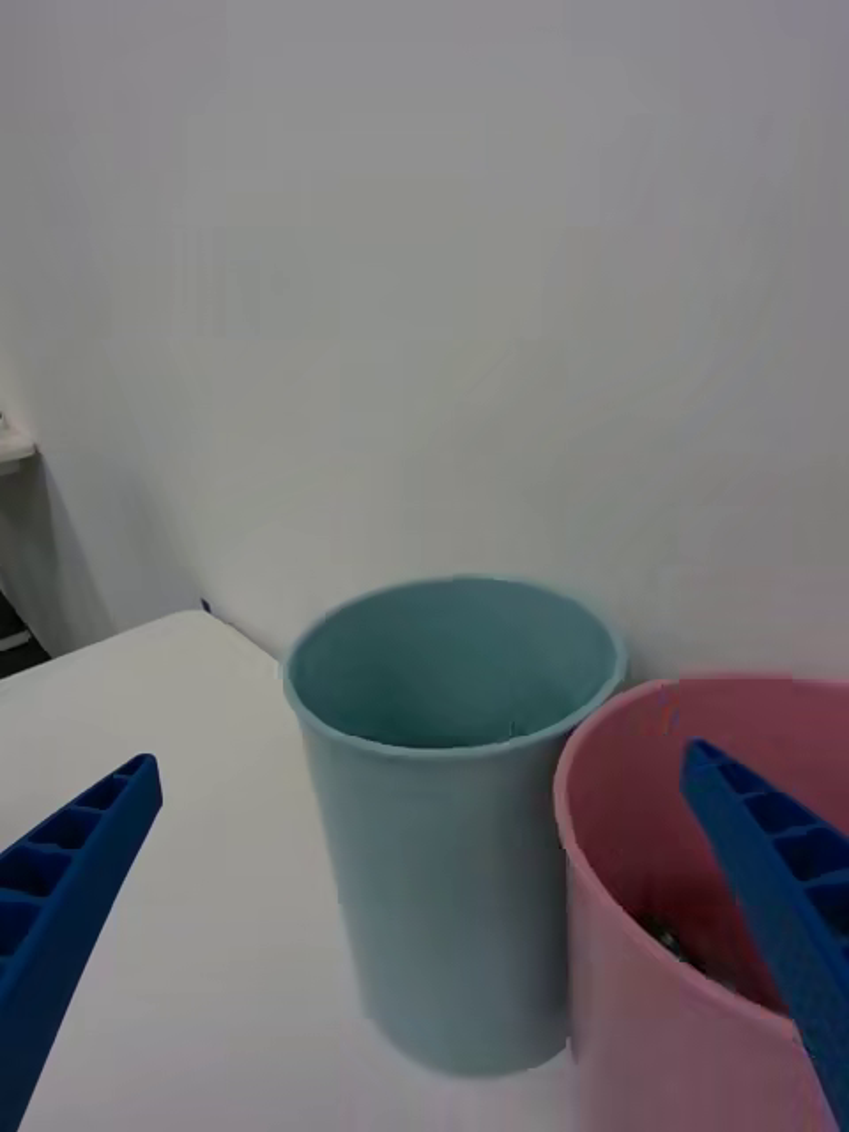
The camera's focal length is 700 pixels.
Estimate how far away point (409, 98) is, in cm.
37.8
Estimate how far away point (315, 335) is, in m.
0.52
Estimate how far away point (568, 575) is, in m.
0.41
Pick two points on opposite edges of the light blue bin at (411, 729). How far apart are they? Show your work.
Real size ≈ 26.1 cm
Edge pixels: (395, 1043), (471, 577)
Apparent size = √((471 − 395)² + (1043 − 577)²) = 472 px
